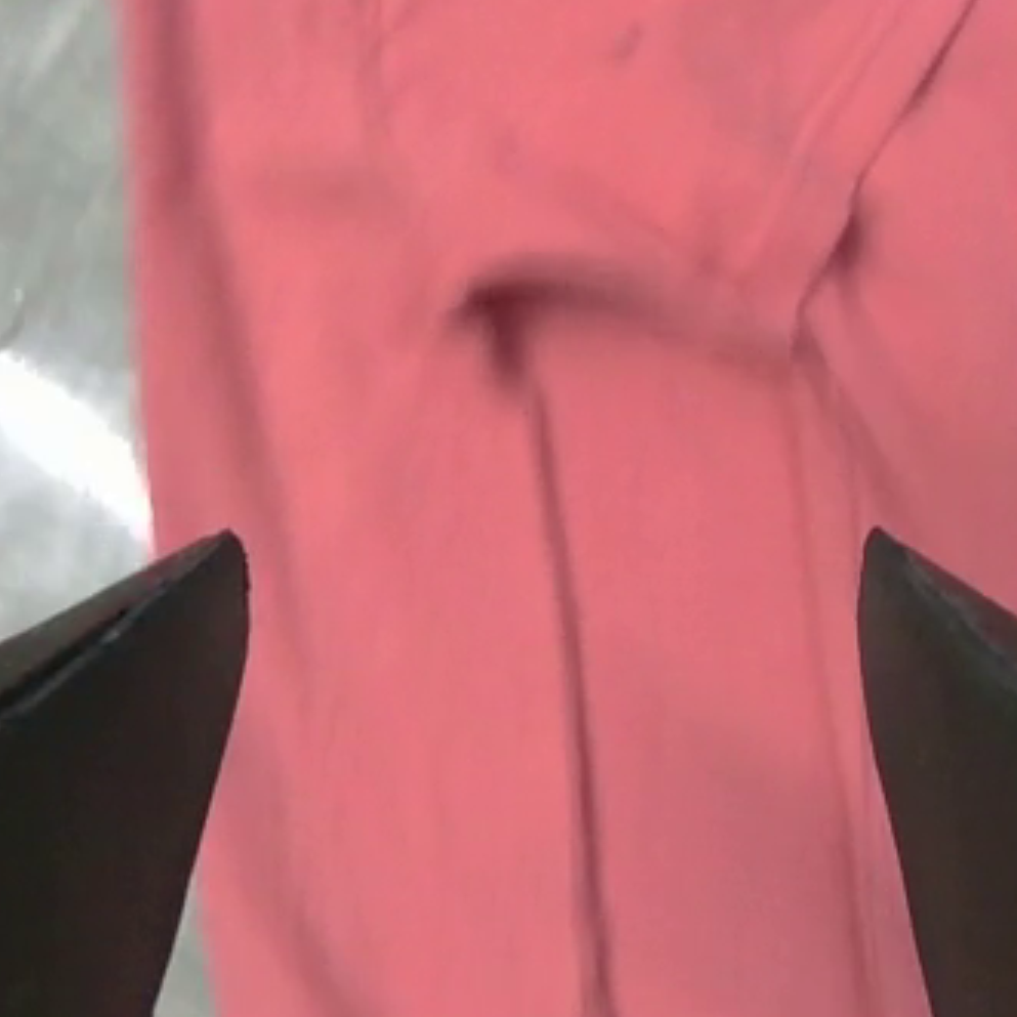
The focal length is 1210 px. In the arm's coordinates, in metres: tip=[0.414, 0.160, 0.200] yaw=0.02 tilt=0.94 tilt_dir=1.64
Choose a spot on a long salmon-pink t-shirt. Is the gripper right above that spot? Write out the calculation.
Long salmon-pink t-shirt: pixel (631, 231)
Going straight down, the gripper lands at: (629, 529)
Offset right in the picture ≈ 0.001 m
Offset up in the picture ≈ 0.079 m
Picture right, in the arm's axes = (cos(yaw), sin(yaw)) = (cos(0.02), sin(0.02)) = (1.000, 0.020)
Picture up, in the arm's axes = (-sin(yaw), cos(yaw)) = (-0.020, 1.000)
Move = offset right · picture right + offset up · picture up = 0.001 · (1.000, 0.020) + 0.079 · (-0.020, 1.000) = (-0.001, 0.079) m
Goal = tip + move = (0.414, 0.160) + (-0.001, 0.079) = (0.413, 0.239) m
Distance to move = √((-0.001)² + 0.079²) = 0.079 m
Lined up (within 0.02 m)? 0.079 ≥ 0.02, so no
